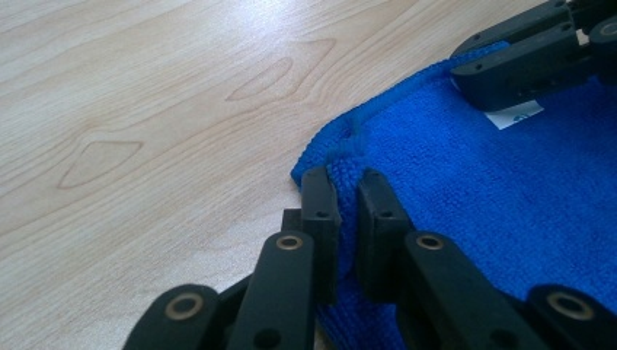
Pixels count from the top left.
In this image, the depth of the small white label at column 514, row 114 is roughly 4.9 in.
The spot at column 141, row 161 appears at a camera distance of 4.6 in.
From the lens, the spot at column 402, row 31 is about 6.3 in away.
The picture puts the spot at column 380, row 131 at a depth of 4.5 in.
